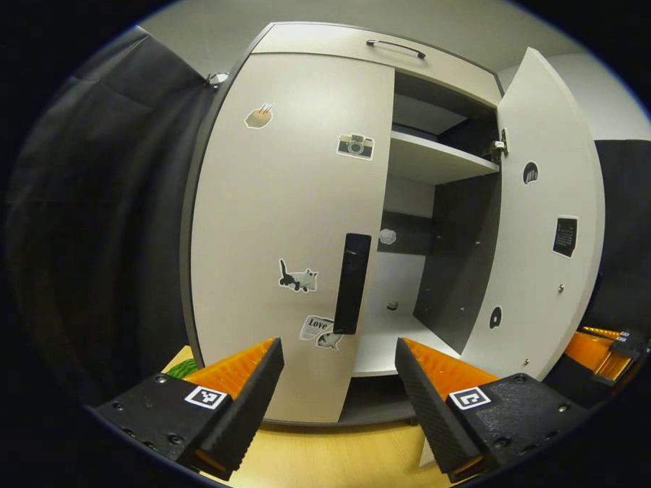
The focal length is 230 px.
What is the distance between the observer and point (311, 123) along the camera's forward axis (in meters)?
0.266

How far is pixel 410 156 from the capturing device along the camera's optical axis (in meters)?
0.380

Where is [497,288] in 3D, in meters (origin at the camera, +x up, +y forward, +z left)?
(-0.087, 0.304, -0.291)

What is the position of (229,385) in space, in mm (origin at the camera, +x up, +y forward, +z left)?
(-77, 83, 48)

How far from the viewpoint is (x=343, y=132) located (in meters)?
0.270

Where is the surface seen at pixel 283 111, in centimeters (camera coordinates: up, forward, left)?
(20.3, 26.1, 6.0)

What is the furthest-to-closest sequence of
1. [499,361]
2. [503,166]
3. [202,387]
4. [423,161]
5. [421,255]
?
[421,255] → [423,161] → [503,166] → [499,361] → [202,387]

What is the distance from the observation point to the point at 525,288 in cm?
24.0

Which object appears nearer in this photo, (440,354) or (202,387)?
(202,387)

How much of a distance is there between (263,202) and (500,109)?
0.480 metres

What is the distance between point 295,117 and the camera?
0.263 m

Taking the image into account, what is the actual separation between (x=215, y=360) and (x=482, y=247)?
52.9 centimetres

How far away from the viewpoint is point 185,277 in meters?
0.270

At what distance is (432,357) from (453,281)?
1.369ft

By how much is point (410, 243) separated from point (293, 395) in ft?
1.676

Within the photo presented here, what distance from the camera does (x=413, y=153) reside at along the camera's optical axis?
14.33 inches

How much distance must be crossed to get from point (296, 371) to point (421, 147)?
0.460m

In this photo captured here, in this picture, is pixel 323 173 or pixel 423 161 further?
pixel 423 161

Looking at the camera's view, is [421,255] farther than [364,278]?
Yes

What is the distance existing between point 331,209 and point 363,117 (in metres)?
0.157

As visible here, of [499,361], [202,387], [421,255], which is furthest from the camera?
[421,255]

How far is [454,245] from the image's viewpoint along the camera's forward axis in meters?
0.470

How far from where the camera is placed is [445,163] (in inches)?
14.63
